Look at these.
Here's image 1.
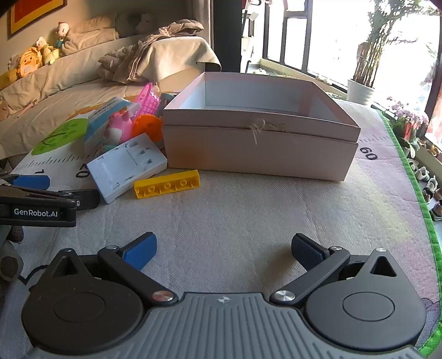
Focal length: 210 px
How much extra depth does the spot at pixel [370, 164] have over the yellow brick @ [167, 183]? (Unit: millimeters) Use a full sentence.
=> Compared with the yellow brick @ [167, 183], the spot at pixel [370, 164] is farther from the lens by 46 millimetres.
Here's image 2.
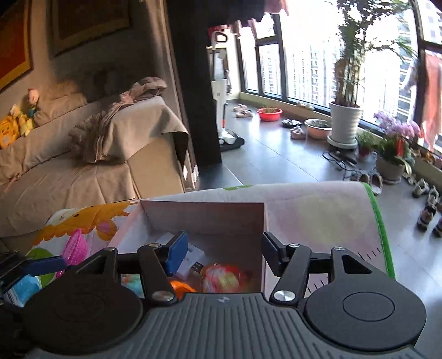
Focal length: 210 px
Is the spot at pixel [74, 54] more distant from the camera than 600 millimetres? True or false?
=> true
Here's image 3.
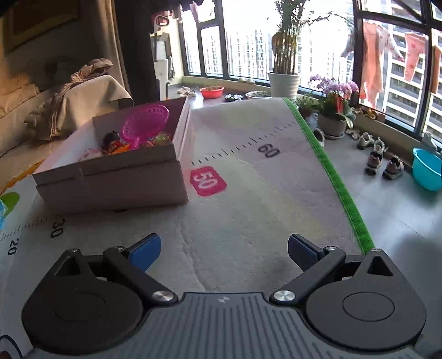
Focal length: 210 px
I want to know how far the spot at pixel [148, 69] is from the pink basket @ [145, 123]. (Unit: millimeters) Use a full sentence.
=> A straight line from the spot at pixel [148, 69] to the pink basket @ [145, 123] would be 1263 millimetres long.
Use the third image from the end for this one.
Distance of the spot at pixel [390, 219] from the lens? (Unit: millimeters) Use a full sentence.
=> By my estimate, the spot at pixel [390, 219] is 160 millimetres from the camera.
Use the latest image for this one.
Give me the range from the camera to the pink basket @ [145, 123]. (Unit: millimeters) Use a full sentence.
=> The pink basket @ [145, 123] has a depth from the camera of 294 millimetres.
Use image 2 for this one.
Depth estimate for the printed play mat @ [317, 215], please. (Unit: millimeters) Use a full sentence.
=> The estimated depth of the printed play mat @ [317, 215] from the camera is 306 millimetres.
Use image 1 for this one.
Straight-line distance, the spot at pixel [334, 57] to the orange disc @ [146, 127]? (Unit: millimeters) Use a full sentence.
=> A straight line from the spot at pixel [334, 57] to the orange disc @ [146, 127] would be 2873 millimetres long.
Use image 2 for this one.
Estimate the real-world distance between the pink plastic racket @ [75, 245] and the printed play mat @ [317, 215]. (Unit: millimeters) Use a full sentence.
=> The 3D distance between the pink plastic racket @ [75, 245] and the printed play mat @ [317, 215] comes to 401 millimetres.
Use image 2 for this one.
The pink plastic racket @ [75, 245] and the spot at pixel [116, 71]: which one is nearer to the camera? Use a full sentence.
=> Looking at the pink plastic racket @ [75, 245] and the spot at pixel [116, 71], what sits nearer the lens is the pink plastic racket @ [75, 245].
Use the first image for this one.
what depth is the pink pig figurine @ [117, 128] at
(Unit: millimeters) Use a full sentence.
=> Along the camera's viewing axis, the pink pig figurine @ [117, 128] is 203 millimetres out.
